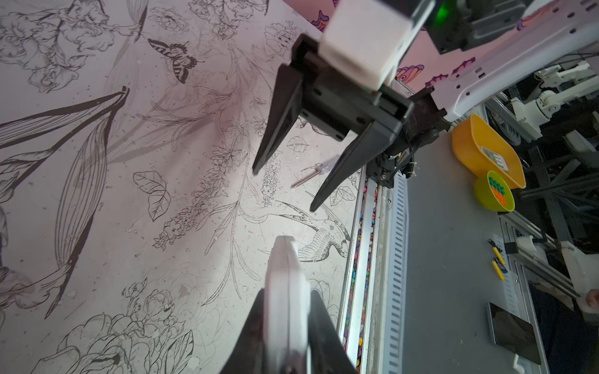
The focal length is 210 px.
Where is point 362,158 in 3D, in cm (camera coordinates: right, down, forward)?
(5.8, -1.7, 16.1)

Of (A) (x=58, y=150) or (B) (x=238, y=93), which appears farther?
(B) (x=238, y=93)

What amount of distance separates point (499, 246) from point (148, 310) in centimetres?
80.9

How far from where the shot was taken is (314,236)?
35.7cm

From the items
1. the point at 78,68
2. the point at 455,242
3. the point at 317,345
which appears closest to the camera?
the point at 317,345

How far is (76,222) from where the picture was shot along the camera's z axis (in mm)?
237

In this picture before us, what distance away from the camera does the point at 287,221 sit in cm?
34.6

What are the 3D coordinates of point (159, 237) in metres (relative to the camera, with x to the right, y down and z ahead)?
(-0.161, 0.064, 0.265)

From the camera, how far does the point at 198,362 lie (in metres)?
0.240

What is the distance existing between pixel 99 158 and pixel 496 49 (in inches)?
22.68

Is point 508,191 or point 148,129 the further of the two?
point 508,191

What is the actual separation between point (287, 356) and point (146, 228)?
26.7cm

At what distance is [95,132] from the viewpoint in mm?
275

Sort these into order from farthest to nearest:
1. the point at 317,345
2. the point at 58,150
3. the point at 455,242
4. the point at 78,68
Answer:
1. the point at 455,242
2. the point at 78,68
3. the point at 58,150
4. the point at 317,345

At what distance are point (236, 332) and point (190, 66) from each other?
396 millimetres

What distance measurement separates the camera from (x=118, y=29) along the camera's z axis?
0.338 meters

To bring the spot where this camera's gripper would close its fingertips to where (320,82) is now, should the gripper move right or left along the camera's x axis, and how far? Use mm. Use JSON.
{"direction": "right", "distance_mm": 25}

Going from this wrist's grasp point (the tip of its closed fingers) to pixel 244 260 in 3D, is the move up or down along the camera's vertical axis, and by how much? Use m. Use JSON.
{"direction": "down", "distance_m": 0.051}

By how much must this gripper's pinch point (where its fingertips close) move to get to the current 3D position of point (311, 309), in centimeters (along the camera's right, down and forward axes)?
(1.0, -0.6, -1.5)

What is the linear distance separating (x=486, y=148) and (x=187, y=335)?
3.043ft

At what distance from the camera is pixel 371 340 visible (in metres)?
0.336

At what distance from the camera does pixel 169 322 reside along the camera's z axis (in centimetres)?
24.1

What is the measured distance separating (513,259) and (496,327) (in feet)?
0.811

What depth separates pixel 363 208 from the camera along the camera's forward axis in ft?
1.400

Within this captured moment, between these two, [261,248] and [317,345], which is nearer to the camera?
[317,345]

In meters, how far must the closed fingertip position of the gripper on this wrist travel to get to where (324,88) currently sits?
0.136

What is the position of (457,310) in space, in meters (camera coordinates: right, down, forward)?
(0.351, 0.246, 0.433)
